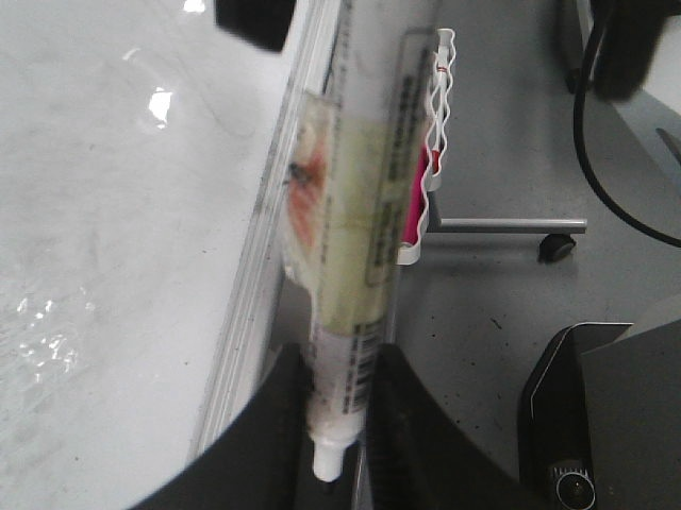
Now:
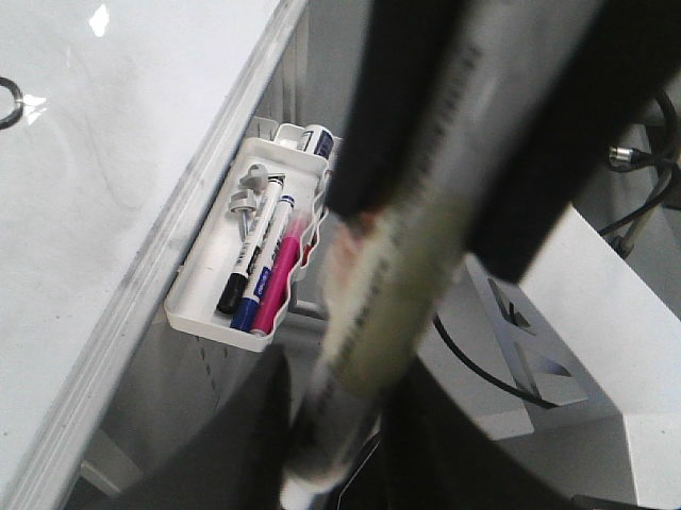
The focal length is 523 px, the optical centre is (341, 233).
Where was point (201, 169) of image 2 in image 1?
[302, 83]
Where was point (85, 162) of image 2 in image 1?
[189, 100]
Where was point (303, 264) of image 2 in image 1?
[435, 171]
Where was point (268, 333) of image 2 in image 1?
[414, 243]
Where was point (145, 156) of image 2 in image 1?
[244, 82]
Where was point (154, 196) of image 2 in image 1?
[263, 120]
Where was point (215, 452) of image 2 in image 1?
on the gripper
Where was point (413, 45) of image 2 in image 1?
moved
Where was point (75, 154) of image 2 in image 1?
[178, 94]
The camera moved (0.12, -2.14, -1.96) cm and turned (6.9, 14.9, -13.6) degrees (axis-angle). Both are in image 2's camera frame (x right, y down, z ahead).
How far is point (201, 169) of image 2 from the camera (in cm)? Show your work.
In image 1: (302, 83)
Lens distortion: small
With the camera's turn undone = (302, 83) rotated by (-6.9, -14.9, 13.6) degrees = (194, 122)
Parallax in y = 122 − 169 = -47 px
Pixels from centre = 122 − 233 = -111 px
Depth = (focal length × move down − pixels from centre × move ahead) ÷ parallax = (523 × (-2.14) − (-111) × (-1.96)) ÷ (-47) = (-1119.22 − 217.56) ÷ (-47) = -1336.78 ÷ (-47) = 28.4 cm
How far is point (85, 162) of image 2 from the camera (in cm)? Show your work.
In image 1: (189, 100)
Lens distortion: small
With the camera's turn undone = (189, 100) rotated by (-6.9, -14.9, 13.6) degrees = (67, 103)
Parallax in y = 103 − 162 = -59 px
Pixels from centre = 103 − 233 = -130 px
Depth = (focal length × move down − pixels from centre × move ahead) ÷ parallax = (523 × (-2.14) − (-130) × (-1.96)) ÷ (-59) = (-1119.22 − 254.8) ÷ (-59) = -1374.02 ÷ (-59) = 23.3 cm
